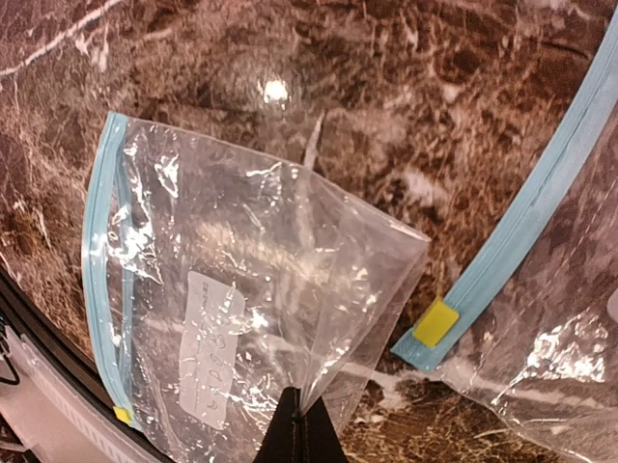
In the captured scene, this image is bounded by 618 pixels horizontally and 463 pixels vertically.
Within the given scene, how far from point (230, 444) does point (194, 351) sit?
0.194ft

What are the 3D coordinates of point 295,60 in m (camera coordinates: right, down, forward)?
(-0.001, -0.058, 0.101)

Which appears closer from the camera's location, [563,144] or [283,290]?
[563,144]

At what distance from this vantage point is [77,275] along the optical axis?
0.172 m

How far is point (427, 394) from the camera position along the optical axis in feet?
0.350

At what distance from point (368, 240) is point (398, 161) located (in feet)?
0.088

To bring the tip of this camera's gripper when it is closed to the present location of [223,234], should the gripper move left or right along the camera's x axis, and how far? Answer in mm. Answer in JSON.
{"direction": "left", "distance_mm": 30}

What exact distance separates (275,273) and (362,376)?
0.051 meters

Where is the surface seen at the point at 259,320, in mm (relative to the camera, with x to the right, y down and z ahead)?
(-16, 35, 126)

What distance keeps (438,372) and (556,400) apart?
5.1 centimetres

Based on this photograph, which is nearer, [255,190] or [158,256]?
[255,190]

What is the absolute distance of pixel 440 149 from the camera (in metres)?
0.091

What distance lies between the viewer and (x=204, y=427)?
154mm

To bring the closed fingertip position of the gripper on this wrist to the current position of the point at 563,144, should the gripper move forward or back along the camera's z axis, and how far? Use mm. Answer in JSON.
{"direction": "back", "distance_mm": 19}

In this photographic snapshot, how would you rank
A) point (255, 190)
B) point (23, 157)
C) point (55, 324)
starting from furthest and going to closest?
point (55, 324)
point (23, 157)
point (255, 190)

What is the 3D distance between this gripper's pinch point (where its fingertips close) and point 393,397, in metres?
0.041

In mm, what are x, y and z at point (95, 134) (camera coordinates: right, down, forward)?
(-106, -51, 144)

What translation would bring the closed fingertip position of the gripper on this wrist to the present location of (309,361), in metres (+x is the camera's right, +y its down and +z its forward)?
(0.003, -0.002, 0.027)

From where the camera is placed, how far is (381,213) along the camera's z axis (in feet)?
0.332

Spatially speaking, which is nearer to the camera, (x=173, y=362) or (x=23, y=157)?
(x=173, y=362)

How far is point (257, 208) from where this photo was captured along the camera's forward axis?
0.117m

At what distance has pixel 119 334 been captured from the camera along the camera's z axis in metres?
0.162

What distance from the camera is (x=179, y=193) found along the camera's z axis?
0.128m

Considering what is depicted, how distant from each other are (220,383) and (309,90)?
13.0 centimetres

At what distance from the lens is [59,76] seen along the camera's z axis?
0.496 feet

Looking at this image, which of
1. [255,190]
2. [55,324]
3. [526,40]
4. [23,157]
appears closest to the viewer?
[526,40]

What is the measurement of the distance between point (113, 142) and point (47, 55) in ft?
0.367
